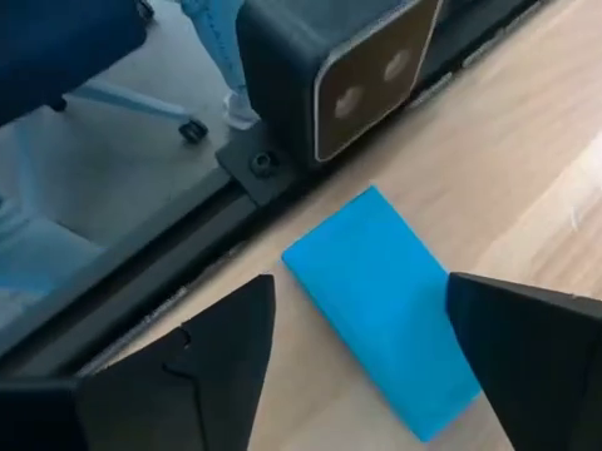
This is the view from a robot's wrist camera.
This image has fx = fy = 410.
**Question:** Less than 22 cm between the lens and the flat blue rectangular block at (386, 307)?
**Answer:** Yes.

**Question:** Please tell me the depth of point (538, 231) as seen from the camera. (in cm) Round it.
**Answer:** 13 cm.

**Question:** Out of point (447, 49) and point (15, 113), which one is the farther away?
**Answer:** Point (15, 113).

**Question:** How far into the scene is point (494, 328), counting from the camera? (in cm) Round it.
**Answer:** 8 cm.

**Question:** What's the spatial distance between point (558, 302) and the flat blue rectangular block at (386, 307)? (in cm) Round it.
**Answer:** 6 cm.

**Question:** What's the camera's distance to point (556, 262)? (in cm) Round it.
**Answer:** 13 cm.

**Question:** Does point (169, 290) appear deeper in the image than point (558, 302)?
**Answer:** Yes.

